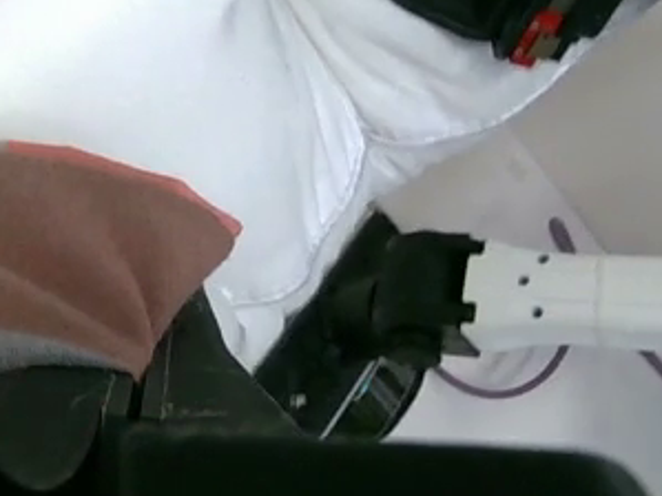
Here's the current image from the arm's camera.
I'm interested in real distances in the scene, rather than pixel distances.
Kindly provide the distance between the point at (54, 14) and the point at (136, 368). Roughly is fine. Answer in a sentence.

The distance from the point at (54, 14) to the point at (136, 368) is 5 in.

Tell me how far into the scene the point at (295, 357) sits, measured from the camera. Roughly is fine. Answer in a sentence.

As far as I can tell, the point at (295, 357) is 26 in from the camera.

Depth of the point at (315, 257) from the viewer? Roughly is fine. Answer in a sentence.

The point at (315, 257) appears at a camera distance of 11 in.

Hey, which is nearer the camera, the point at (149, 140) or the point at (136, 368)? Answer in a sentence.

Of the point at (136, 368) and the point at (149, 140), the one nearer the lens is the point at (136, 368).

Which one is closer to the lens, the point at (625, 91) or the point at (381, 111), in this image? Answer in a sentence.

Between the point at (381, 111) and the point at (625, 91), the nearer to the camera turns out to be the point at (381, 111).

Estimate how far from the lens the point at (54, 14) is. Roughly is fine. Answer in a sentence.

The distance between the lens and the point at (54, 14) is 8 in.

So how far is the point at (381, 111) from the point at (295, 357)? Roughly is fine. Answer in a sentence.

distance from the point at (381, 111) to the point at (295, 357) is roughly 16 in

